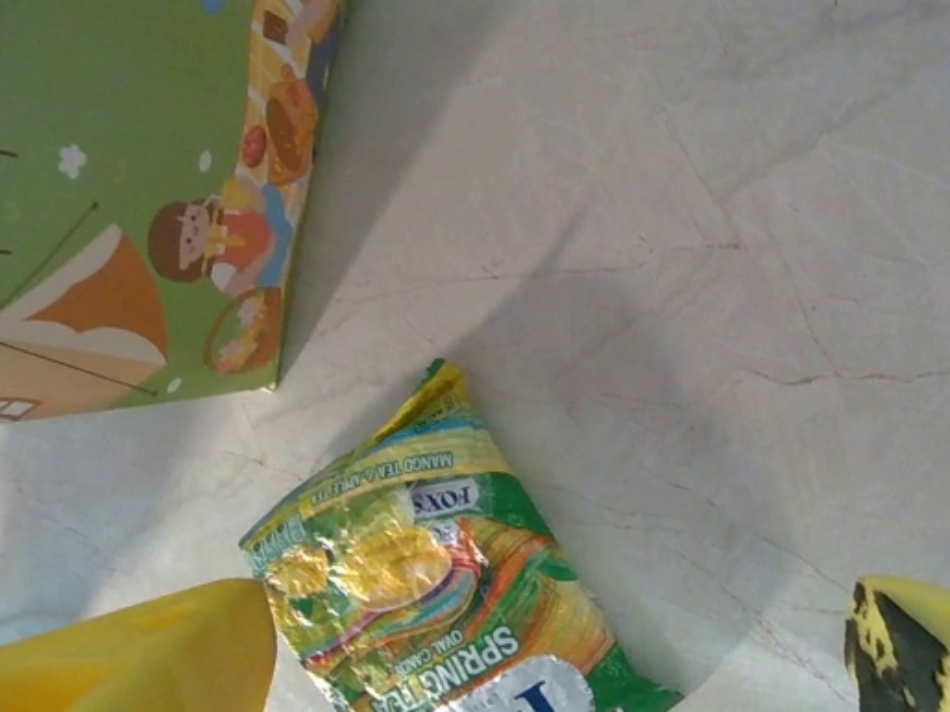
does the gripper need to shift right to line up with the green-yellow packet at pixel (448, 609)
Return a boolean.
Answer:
False
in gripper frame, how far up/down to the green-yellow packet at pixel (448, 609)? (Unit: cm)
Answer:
Down by 14.0 cm.
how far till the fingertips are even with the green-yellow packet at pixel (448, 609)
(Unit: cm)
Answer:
13.5 cm.
